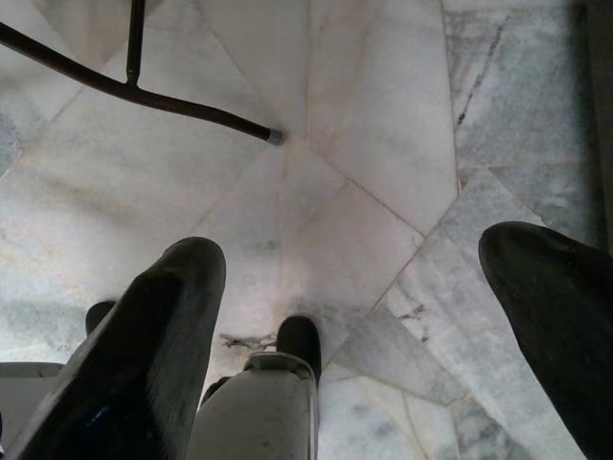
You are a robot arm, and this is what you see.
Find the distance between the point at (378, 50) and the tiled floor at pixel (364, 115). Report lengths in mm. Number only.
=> 123
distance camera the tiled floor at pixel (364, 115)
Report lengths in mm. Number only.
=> 665
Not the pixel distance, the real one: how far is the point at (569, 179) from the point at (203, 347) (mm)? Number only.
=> 744
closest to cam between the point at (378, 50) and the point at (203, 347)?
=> point at (203, 347)
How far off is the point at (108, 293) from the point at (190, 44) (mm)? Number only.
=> 452
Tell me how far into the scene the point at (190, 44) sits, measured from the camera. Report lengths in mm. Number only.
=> 681
